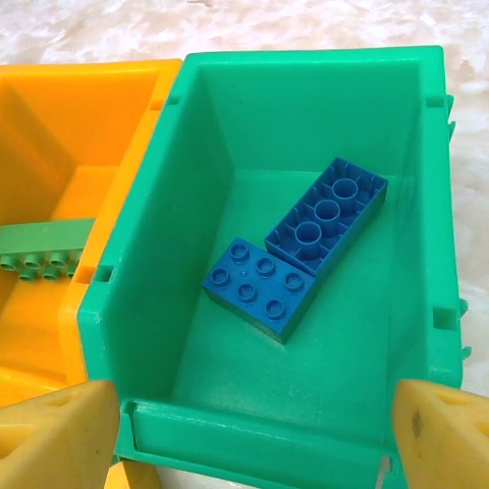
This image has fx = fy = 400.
Q1. Which direction, right or left, would a robot push the long green brick located at (35, 250) to get it to the blue brick located at (338, 206)?
A1. right

Q2. Is the gripper's fingertip position past the blue brick located at (338, 206) after moving 7.6 centimetres forward?
A2. no

Q3. would the gripper's fingertips end up short of the long green brick located at (35, 250) after going 20 centimetres forward?
A3. no

